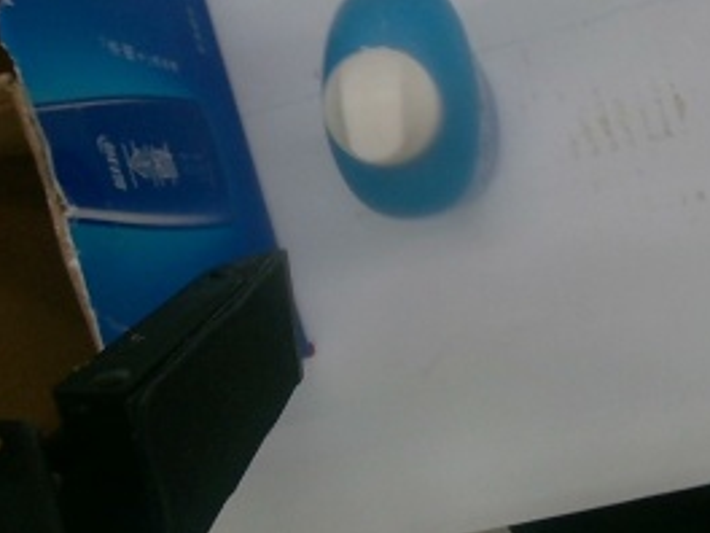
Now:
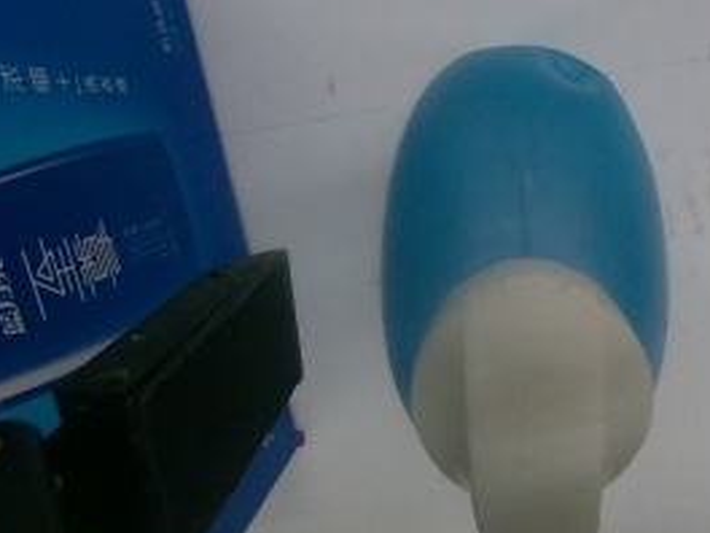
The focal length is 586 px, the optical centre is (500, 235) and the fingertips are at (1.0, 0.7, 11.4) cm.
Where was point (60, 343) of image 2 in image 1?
[140, 197]
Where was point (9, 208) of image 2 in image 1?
[116, 118]
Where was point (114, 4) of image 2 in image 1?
[165, 12]
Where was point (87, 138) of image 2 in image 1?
[153, 88]
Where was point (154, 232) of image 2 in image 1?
[198, 162]
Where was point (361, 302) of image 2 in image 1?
[347, 232]
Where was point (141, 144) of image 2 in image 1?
[188, 105]
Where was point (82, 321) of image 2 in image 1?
[153, 193]
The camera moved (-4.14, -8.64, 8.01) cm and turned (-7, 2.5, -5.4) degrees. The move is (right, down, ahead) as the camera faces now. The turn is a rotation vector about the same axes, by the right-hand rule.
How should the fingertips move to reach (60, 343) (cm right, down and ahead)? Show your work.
Same point in image 1: (140, 197)
Lens distortion: small
Without the rotation = (140, 197) rotated by (7, -2.5, 5.4) degrees = (105, 85)
Parallax in y = 85 - 343 = -258 px
Pixels from centre = 85 - 235 = -150 px
Depth = (focal length * move down - pixels from centre * move ahead) / parallax = (586 * (-8.64) - (-150) * 8.01) / (-258) = (-5063.04 - (-1201.5)) / (-258) = -3861.54 / (-258) = 15.0 cm
Right of the camera = (x - centre x) * depth / focal length = (60 - 500) * 15.0 / 586 = -11.3 cm
Down from the camera = (y - centre y) * depth / focal length = (343 - 235) * 15.0 / 586 = 2.8 cm
Offset = (right, down, depth) - fingertips = (-11.3, 2.8, 15.0) - (1.0, 0.7, 11.4) = (-12.3, 2.1, 3.6) cm
Would closing now pinch that exact spot? no
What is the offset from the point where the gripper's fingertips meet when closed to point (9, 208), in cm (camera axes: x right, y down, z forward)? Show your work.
Same point in image 1: (116, 118)
Lens distortion: small
Without the rotation = (116, 118) rotated by (7, -2.5, 5.4) degrees = (80, -4)
Parallax in y = -4 - 208 = -212 px
Pixels from centre = -4 - 235 = -239 px
Depth = (focal length * move down - pixels from centre * move ahead) / parallax = (586 * (-8.64) - (-239) * 8.01) / (-212) = (-5063.04 - (-1914.39)) / (-212) = -3148.65 / (-212) = 14.9 cm
Right of the camera = (x - centre x) * depth / focal length = (9 - 500) * 14.9 / 586 = -12.5 cm
Down from the camera = (y - centre y) * depth / focal length = (208 - 235) * 14.9 / 586 = -0.7 cm
Offset = (right, down, depth) - fingertips = (-12.5, -0.7, 14.9) - (1.0, 0.7, 11.4) = (-13.5, -1.4, 3.5) cm
Would closing now pinch that exact spot? no
